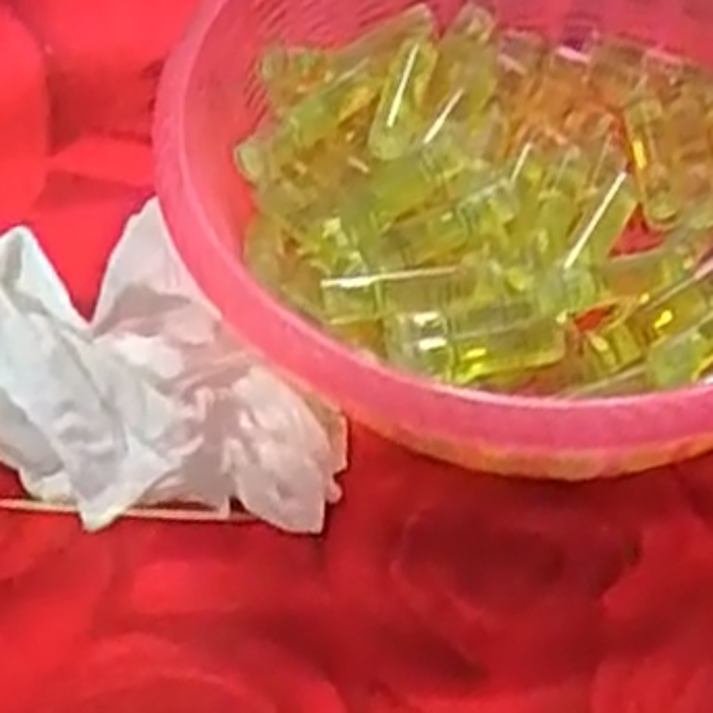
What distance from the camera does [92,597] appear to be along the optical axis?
29.8cm

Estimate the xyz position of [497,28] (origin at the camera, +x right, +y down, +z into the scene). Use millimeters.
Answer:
(36, -84, 378)

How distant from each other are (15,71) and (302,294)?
128mm

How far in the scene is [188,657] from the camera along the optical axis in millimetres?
290

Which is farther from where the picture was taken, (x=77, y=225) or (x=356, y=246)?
(x=77, y=225)

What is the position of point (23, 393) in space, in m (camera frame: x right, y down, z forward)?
(-0.059, 0.007, 0.258)

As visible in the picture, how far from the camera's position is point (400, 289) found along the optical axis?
311 mm

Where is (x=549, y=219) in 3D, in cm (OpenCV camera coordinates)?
(4.4, -3.1, 33.1)

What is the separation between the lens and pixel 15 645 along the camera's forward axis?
29.3 cm

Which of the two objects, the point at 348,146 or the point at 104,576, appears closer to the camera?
the point at 104,576

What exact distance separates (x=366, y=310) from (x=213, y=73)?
7.0 cm

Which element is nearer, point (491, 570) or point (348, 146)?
point (491, 570)

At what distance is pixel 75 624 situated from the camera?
0.967 ft

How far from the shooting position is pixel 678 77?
0.37 meters

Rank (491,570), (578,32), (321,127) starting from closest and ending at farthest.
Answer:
(491,570) → (321,127) → (578,32)

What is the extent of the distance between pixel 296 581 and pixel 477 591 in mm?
38

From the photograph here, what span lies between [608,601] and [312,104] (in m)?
0.14

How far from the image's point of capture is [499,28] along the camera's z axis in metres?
0.38

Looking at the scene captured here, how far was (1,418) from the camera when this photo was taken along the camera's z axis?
0.29 metres

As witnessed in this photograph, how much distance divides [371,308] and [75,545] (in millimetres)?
81

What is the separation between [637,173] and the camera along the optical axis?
1.155 feet

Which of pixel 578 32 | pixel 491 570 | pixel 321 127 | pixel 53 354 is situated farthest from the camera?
pixel 578 32

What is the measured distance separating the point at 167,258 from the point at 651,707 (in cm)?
14.5
